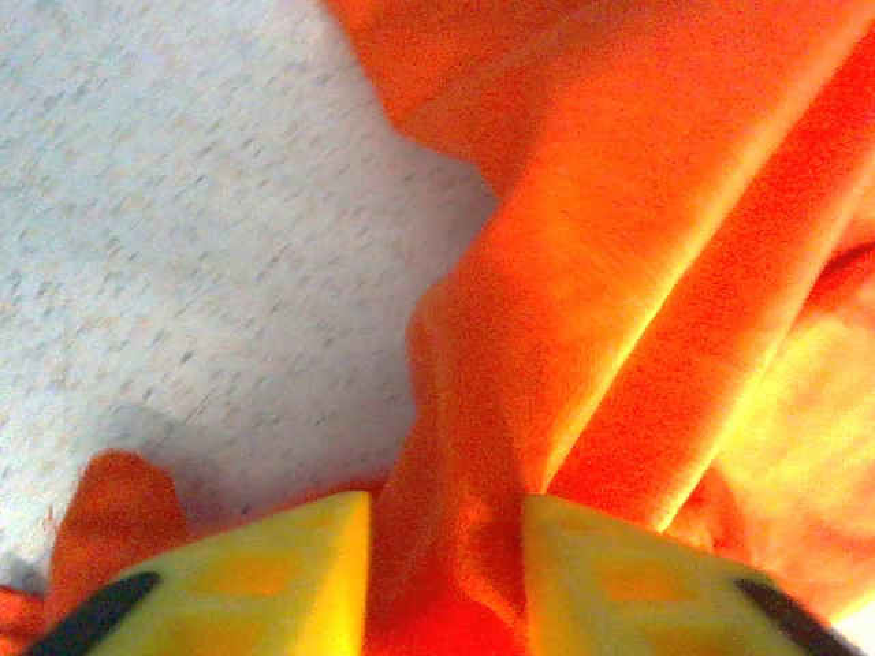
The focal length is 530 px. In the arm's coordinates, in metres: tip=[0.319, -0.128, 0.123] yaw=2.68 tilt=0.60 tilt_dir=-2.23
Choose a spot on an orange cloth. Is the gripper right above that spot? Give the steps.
Orange cloth: at (670, 409)
Where the gripper would land: (444, 522)
Gap right in the image ~ 0.058 m
Gap up in the image ~ 0.018 m
Image right, in the arm's axes = (cos(yaw), sin(yaw)) = (cos(2.68), sin(2.68)) = (-0.895, 0.445)
Image up, in the arm's axes = (-sin(yaw), cos(yaw)) = (-0.445, -0.895)
Move = gap right * image right + gap up * image up = 0.058 * (-0.895, 0.445) + 0.018 * (-0.445, -0.895) = (-0.060, 0.010) m
Goal = tip + move = (0.319, -0.128) + (-0.060, 0.010) = (0.259, -0.118) m
Distance to move = sqrt((-0.060)**2 + 0.010**2) = 0.061 m
Lined up (within 0.02 m)? 0.061 >= 0.02, so no
